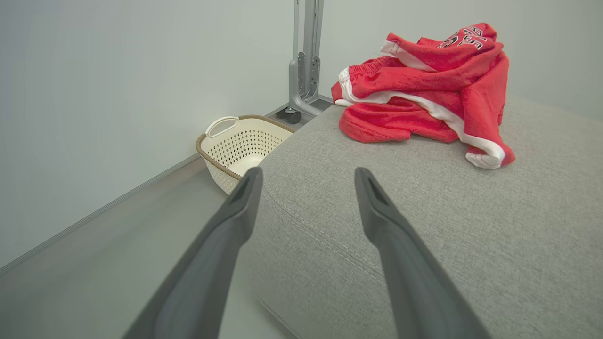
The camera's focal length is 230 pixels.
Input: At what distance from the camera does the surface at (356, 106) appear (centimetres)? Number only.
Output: 29.0
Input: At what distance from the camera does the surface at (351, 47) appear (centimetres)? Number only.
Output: 85.6
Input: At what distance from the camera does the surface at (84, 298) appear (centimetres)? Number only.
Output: 40.5
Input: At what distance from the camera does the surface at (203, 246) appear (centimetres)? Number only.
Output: 6.6
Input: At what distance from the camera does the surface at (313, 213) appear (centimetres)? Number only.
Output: 22.7
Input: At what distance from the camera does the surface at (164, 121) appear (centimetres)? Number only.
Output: 55.7
